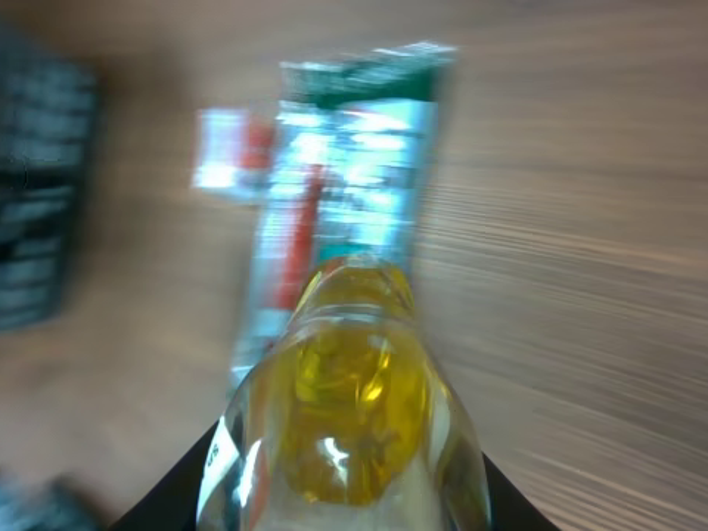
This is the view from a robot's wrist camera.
Point x=553, y=33 sits 302 millimeters from the camera.
Point x=500, y=145 sits 313 millimeters from the camera.
Point x=661, y=87 sits 268 millimeters from the camera.
Point x=581, y=391 sits 272 millimeters from the camera.
Point x=598, y=363 sits 269 millimeters from the camera.
